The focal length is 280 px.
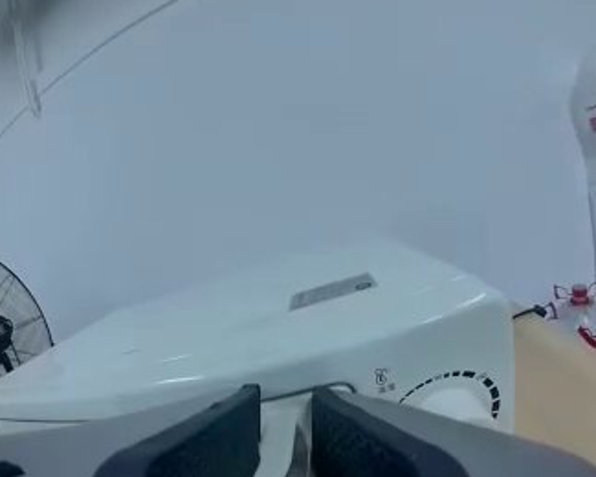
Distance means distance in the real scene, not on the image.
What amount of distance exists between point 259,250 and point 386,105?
68.6cm

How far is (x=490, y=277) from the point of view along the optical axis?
931 millimetres

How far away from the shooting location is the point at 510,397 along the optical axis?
100 millimetres

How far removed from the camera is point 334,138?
36.82 inches

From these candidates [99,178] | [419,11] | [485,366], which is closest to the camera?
[485,366]

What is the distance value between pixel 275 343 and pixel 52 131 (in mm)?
1619

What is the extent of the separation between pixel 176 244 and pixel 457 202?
105.8 cm

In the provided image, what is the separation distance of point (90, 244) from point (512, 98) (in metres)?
1.852

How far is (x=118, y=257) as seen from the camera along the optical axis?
3.462 feet

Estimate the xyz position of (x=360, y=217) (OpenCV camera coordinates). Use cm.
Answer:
(21.7, -7.4, 95.2)

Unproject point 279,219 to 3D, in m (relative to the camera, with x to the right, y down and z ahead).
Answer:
(-0.065, -0.069, 0.977)

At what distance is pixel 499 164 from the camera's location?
88.7 cm

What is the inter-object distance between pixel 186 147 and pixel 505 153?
119.5cm

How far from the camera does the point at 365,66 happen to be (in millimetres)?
901

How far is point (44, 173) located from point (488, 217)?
1.972 m

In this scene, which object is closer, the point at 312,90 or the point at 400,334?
the point at 400,334

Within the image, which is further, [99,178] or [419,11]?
[99,178]

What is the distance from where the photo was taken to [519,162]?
0.878m

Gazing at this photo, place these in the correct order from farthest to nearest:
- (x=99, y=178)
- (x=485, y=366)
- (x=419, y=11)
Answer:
(x=99, y=178) → (x=419, y=11) → (x=485, y=366)

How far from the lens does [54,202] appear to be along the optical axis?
1.068 metres

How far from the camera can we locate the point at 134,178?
1.015 m

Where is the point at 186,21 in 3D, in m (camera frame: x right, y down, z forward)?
(-0.455, -0.917, 0.946)

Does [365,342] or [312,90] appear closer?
[365,342]
